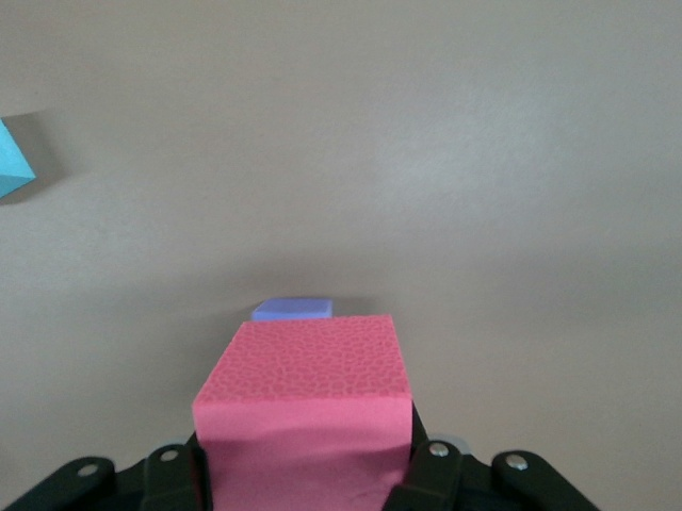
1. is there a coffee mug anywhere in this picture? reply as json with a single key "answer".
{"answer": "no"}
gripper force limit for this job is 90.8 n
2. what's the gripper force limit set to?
90.8 n
3. How long would a straight line from the point at (179, 115) to the purple block located at (293, 309) be, in centimeters? A rough figure will do.
20
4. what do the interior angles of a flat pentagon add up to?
they add up to 540 degrees.
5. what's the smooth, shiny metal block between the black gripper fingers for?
it's not shiny metal, it's a pink block with a bumpy textured top, and the photo doesn't show what it's for.
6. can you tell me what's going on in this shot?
a black gripper is around a pink textured block over a plain greyish surface, with a purple-blue block just behind it and part of a light blue object at the left edge.
